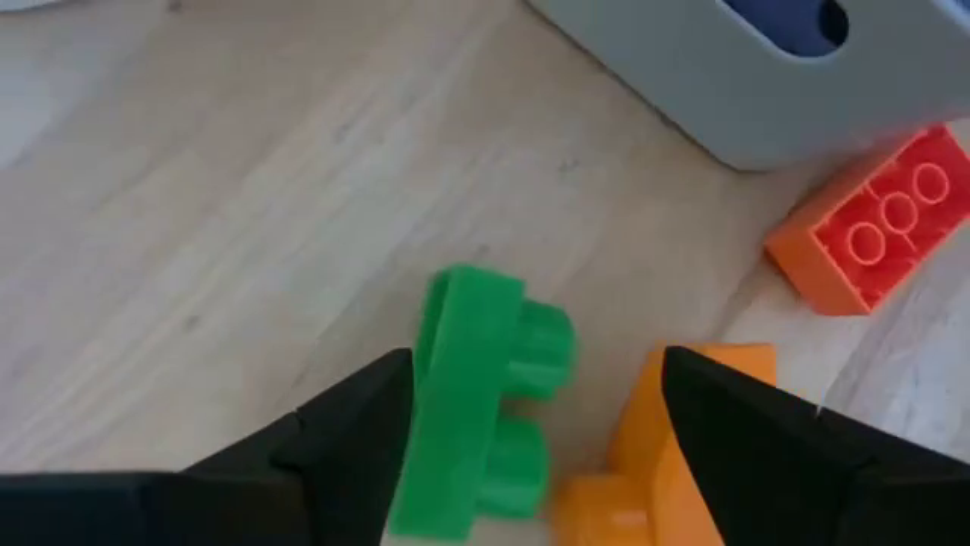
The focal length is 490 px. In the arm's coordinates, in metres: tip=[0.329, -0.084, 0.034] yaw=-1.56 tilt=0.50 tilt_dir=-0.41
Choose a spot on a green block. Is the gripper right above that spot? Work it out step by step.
Green block: pixel (485, 396)
Going straight down, the gripper lands at: (519, 359)
Gap right in the image ≈ -0.009 m
Gap up in the image ≈ -0.008 m
Image right, in the arm's axes = (cos(yaw), sin(yaw)) = (cos(-1.56), sin(-1.56)) = (0.011, -1.000)
Image up, in the arm's axes = (-sin(yaw), cos(yaw)) = (1.000, 0.011)
Move = gap right * image right + gap up * image up = -0.009 * (0.011, -1.000) + (-0.008) * (1.000, 0.011) = (-0.008, 0.009) m
Target = tip + move = (0.329, -0.084) + (-0.008, 0.009) = (0.321, -0.075) m
Length of the move = sqrt((-0.008)^2 + 0.009^2) = 0.012 m
Lined up (within 0.02 m)? 0.012 < 0.02, so yes
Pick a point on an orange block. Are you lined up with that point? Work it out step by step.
Orange block: pixel (666, 454)
Going straight down, the gripper lands at: (519, 359)
Gap right in the image ≈ 0.038 m
Gap up in the image ≈ -0.024 m
Image right, in the arm's axes = (cos(yaw), sin(yaw)) = (cos(-1.56), sin(-1.56)) = (0.011, -1.000)
Image up, in the arm's axes = (-sin(yaw), cos(yaw)) = (1.000, 0.011)
Move = gap right * image right + gap up * image up = 0.038 * (0.011, -1.000) + (-0.024) * (1.000, 0.011) = (-0.024, -0.038) m
Target = tip + move = (0.329, -0.084) + (-0.024, -0.038) = (0.305, -0.122) m
Length of the move = sqrt((-0.024)^2 + (-0.038)^2) = 0.045 m
Lined up (within 0.02 m)? 0.045 >= 0.02, so no
